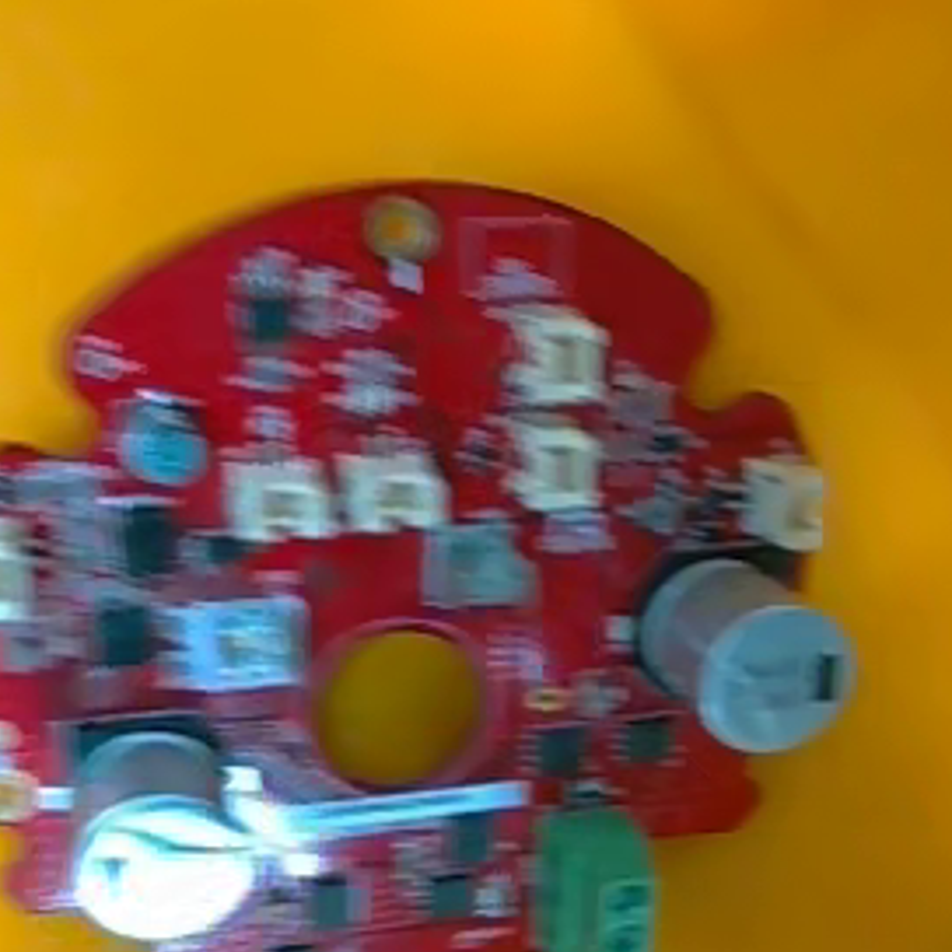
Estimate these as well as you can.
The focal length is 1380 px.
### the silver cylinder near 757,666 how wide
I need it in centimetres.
1.4 cm

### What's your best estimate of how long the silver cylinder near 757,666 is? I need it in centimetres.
2.1 cm

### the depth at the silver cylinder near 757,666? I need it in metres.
0.133 m

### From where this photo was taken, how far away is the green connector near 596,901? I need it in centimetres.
14.3 cm

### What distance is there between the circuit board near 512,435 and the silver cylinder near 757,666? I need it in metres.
0.033 m

